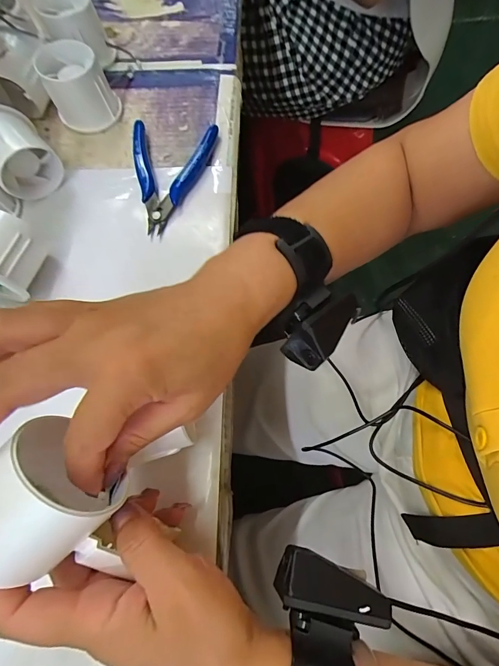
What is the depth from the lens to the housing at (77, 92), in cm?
34.2
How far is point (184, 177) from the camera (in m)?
0.32
